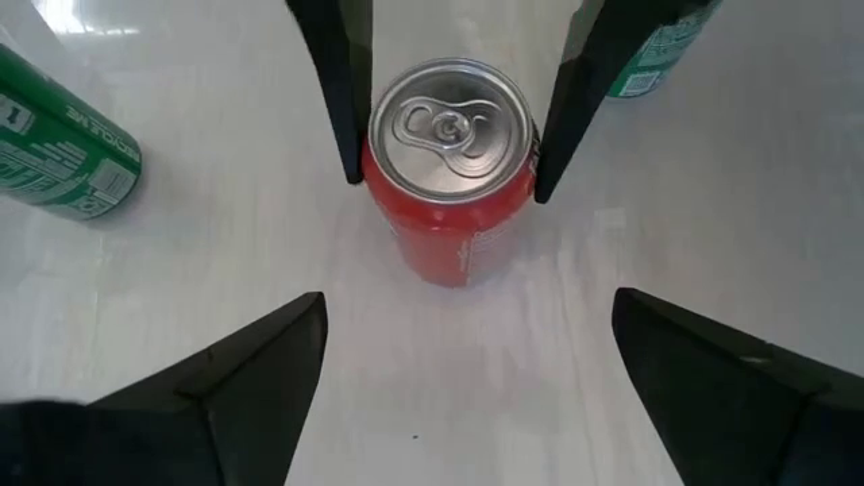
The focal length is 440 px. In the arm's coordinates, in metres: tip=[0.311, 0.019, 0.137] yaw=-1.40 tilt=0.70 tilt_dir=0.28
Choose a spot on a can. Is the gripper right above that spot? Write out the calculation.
Can: pixel (452, 161)
Where the gripper would land: (471, 359)
Gap right in the image ≈ -0.006 m
Gap up in the image ≈ 0.055 m
Image right, in the arm's axes = (cos(yaw), sin(yaw)) = (cos(-1.40), sin(-1.40)) = (0.170, -0.985)
Image up, in the arm's axes = (-sin(yaw), cos(yaw)) = (0.985, 0.170)
Move = gap right × image right + gap up × image up = -0.006 × (0.170, -0.985) + 0.055 × (0.985, 0.170) = (0.053, 0.015) m
New position = tip + move = (0.311, 0.019) + (0.053, 0.015) = (0.364, 0.034) m
Distance to move = √(0.053² + 0.015²) = 0.055 m
Lined up (within 0.02 m)? 0.055 ≥ 0.02, so no
